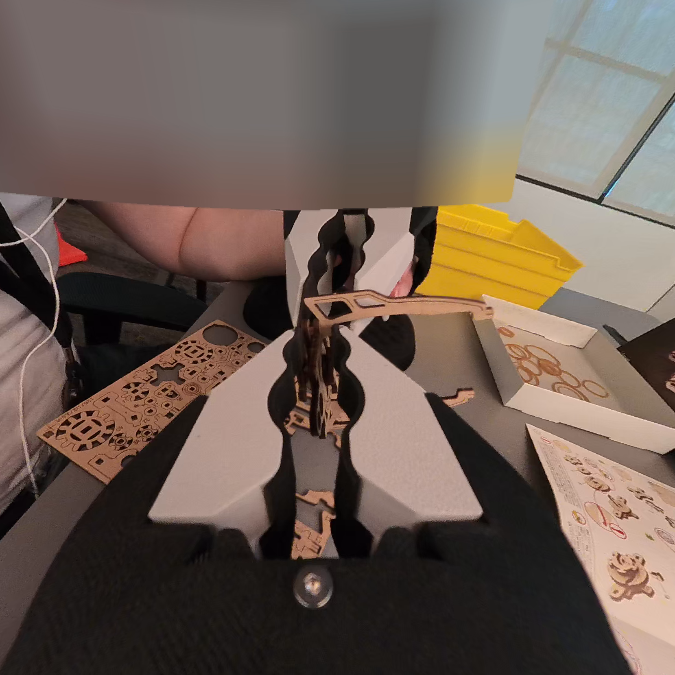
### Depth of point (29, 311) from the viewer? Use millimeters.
About 240 millimeters.

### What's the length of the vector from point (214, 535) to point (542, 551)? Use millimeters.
About 60 millimeters.

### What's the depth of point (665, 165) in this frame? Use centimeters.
About 252.9 centimeters.

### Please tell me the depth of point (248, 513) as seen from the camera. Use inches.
About 2.5 inches.

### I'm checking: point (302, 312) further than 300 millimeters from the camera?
No.

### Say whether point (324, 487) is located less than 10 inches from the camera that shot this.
Yes.

